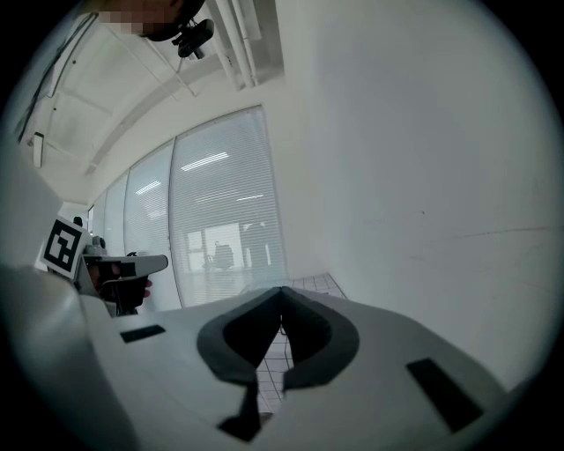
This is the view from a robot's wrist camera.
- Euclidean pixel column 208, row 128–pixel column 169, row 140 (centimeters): 57
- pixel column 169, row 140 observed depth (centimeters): 114
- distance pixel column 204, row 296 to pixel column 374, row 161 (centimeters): 138
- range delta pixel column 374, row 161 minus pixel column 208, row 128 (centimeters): -86
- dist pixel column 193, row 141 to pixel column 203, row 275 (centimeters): 132
